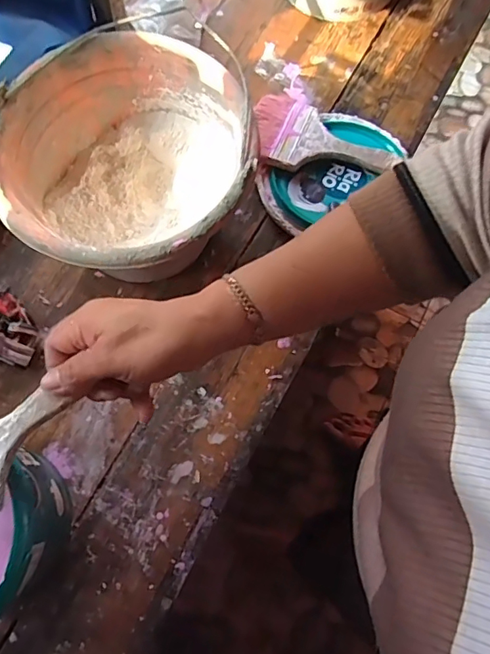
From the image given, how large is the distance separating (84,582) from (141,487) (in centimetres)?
9.8

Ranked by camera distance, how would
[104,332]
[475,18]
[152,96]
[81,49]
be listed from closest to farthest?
[104,332] → [81,49] → [152,96] → [475,18]

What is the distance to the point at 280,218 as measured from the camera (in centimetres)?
56.6

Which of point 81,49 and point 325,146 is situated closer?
point 81,49

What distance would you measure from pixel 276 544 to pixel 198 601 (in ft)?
0.65

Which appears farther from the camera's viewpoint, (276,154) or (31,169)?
(276,154)

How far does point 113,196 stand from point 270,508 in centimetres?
83.0

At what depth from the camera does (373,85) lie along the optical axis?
0.65 m

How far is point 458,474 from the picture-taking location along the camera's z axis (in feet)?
0.83

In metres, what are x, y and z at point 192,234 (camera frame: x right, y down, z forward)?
(-0.045, -0.078, 0.416)

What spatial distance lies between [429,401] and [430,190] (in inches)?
5.29

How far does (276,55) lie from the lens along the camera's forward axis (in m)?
0.66

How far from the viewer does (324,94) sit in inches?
25.68

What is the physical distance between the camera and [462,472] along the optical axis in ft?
0.82

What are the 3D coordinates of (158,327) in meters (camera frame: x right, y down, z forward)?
(-0.057, 0.000, 0.322)

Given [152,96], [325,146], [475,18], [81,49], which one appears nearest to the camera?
[81,49]

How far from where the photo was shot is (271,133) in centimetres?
57.9

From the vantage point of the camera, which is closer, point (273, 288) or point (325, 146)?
point (273, 288)

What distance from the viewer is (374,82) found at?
2.132 feet

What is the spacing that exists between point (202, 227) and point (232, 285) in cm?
11.0

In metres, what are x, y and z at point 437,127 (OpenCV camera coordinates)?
(0.546, -0.574, 1.449)

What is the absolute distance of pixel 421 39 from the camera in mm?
676

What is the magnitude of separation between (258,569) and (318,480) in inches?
8.94
